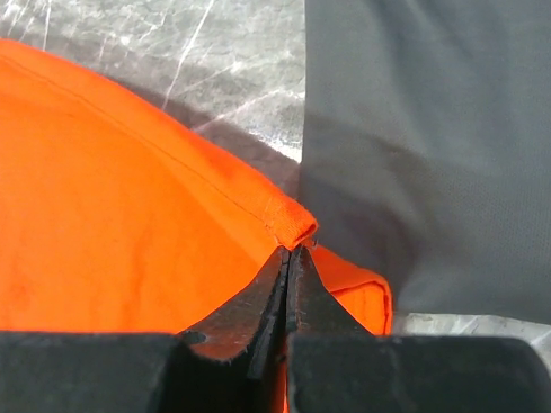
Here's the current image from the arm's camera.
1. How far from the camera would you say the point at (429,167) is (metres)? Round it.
Approx. 0.21m
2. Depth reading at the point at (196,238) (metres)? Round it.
Approx. 0.29m
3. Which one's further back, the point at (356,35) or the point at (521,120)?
The point at (356,35)
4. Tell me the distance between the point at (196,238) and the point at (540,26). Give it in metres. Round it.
Approx. 0.22m
